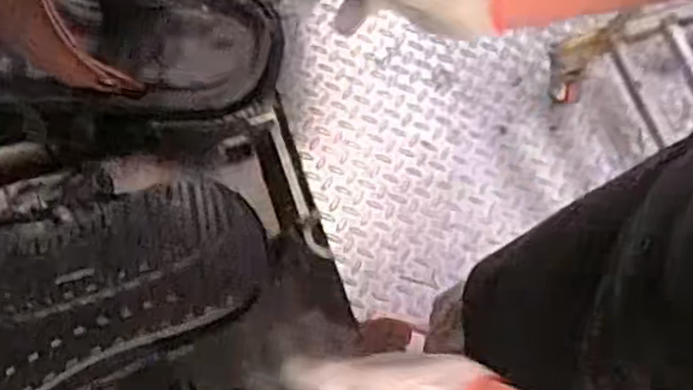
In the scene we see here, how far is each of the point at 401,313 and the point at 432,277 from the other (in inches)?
3.35

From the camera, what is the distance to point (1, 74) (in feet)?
1.466

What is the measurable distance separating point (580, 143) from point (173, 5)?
111.8cm

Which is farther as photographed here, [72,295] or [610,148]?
[610,148]

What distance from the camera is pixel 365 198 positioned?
134.1 centimetres

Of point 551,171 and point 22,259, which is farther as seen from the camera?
point 551,171

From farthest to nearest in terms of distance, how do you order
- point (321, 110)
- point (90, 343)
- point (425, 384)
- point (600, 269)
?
point (321, 110) → point (600, 269) → point (425, 384) → point (90, 343)

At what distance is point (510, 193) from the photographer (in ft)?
4.574

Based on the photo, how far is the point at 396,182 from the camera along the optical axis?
1.365 metres

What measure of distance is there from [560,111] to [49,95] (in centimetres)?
116.5

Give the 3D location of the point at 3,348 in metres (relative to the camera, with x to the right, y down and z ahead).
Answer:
(-0.201, 0.090, 0.393)

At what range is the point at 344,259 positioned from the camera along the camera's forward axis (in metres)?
1.298

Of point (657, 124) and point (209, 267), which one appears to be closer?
point (209, 267)

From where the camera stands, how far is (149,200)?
441 mm

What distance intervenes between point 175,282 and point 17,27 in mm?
191

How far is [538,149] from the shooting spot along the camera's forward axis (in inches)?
56.74

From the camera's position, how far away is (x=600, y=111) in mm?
1481

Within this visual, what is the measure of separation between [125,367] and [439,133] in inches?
42.01

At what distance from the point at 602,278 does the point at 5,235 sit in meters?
0.456

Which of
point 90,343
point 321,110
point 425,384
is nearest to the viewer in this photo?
point 90,343

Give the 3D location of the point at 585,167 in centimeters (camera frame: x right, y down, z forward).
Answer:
(41.8, -4.4, 145.4)

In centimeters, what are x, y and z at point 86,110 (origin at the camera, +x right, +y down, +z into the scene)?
(-17.0, -5.6, 45.8)

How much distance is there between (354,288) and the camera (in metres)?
1.285
